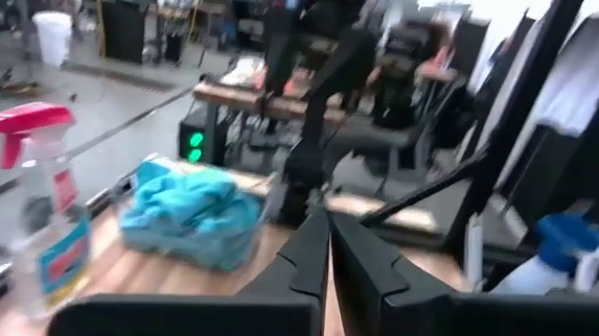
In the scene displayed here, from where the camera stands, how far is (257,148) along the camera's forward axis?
2.809 metres

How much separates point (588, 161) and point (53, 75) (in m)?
5.412

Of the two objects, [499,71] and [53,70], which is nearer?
[499,71]

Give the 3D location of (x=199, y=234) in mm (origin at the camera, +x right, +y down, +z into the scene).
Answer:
(-161, 106, 542)

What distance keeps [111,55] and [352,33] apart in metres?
5.974

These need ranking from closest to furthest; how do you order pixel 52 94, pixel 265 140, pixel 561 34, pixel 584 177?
pixel 561 34 → pixel 584 177 → pixel 265 140 → pixel 52 94

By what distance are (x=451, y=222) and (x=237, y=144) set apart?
2.144m

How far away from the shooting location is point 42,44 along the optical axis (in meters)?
4.492

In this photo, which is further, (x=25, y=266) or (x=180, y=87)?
(x=180, y=87)

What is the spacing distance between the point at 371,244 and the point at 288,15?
10.77 inches

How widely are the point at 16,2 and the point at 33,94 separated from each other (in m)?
1.520

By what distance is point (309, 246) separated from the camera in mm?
78

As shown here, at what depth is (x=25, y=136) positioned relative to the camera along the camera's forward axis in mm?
346

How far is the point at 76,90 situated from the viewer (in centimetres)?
396.5

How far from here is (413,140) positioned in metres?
2.047

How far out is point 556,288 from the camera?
381mm

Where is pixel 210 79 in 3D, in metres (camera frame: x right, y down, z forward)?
(-0.497, -0.493, 1.894)

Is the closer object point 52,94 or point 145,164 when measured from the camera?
point 145,164

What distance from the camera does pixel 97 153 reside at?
2.702m

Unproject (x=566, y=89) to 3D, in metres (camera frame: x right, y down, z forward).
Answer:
(2.306, -0.683, 2.892)

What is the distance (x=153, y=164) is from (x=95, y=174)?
83.88 inches

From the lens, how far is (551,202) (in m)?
2.023

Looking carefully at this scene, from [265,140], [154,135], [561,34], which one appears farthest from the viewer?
[154,135]
